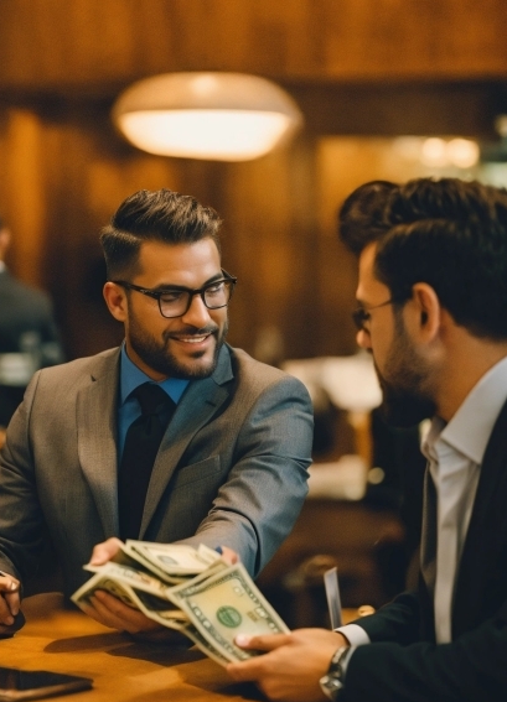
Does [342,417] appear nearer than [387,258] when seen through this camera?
No

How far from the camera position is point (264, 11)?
678cm

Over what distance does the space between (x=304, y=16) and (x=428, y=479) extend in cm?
491

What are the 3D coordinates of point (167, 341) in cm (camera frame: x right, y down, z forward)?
(-17, -2, 275)

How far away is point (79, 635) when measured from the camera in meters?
2.57

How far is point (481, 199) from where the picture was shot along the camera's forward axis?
2071mm

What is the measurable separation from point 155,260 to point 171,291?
73mm

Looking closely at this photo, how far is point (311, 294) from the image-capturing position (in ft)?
26.9

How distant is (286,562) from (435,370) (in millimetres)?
4379

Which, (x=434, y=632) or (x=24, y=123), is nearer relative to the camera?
(x=434, y=632)

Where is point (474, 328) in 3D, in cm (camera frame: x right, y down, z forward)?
(32, -3, 207)

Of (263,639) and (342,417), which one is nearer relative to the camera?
(263,639)

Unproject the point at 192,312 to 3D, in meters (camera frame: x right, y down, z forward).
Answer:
(-0.12, -0.07, 2.73)

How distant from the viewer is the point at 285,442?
9.02ft

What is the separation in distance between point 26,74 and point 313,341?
2308mm

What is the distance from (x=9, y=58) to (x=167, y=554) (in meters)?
5.26

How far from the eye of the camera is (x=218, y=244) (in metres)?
2.85

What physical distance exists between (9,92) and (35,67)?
222mm

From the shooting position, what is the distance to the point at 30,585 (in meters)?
6.19

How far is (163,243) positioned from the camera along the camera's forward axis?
2.76 metres

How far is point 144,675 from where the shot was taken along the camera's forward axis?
223 centimetres
